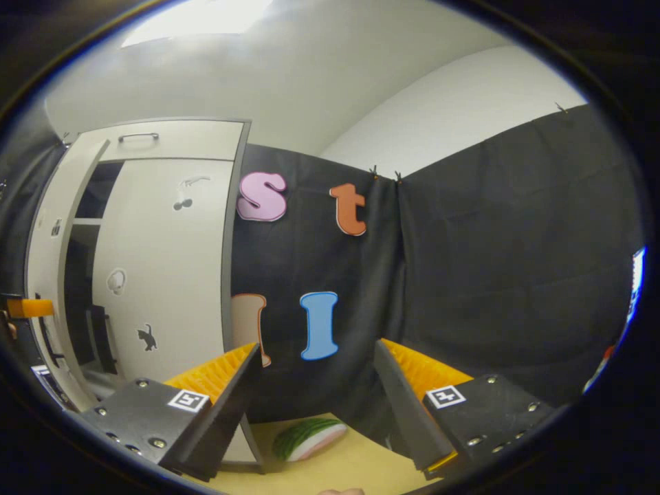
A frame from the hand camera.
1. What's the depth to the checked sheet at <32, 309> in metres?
I can't tell, because I don't see any checked sheet.
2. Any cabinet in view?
Yes.
